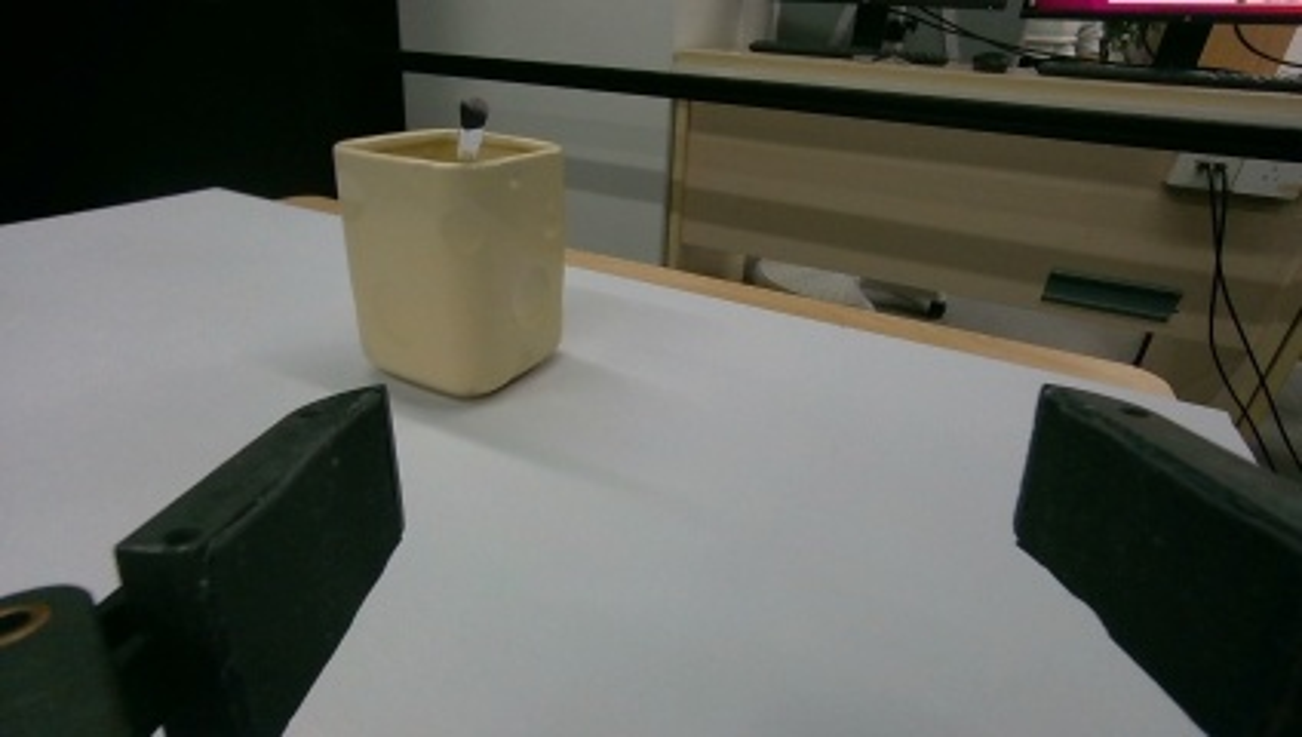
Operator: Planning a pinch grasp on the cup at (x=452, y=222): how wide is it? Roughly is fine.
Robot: Somewhere near 10 centimetres.
